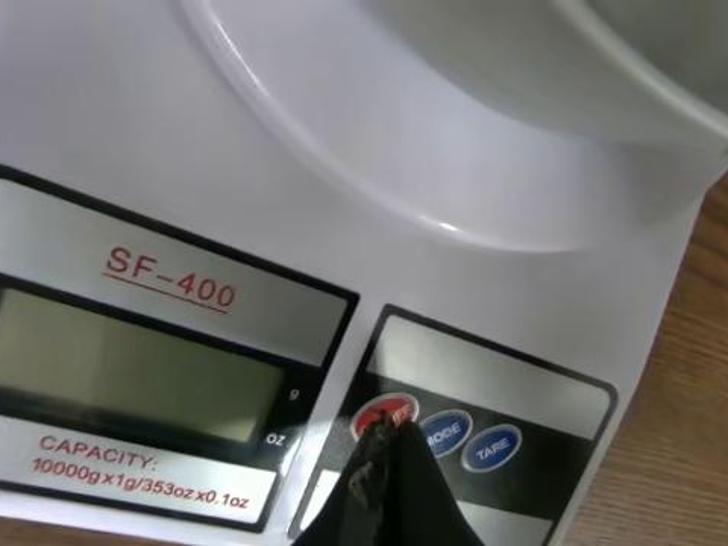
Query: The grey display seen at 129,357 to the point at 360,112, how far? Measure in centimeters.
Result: 6.2
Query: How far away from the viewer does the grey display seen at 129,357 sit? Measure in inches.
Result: 3.8
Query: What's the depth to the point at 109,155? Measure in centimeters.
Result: 8.9
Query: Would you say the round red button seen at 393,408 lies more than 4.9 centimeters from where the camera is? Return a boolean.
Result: True
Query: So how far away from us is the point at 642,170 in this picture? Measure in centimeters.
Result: 10.1
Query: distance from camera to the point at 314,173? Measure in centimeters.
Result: 9.7
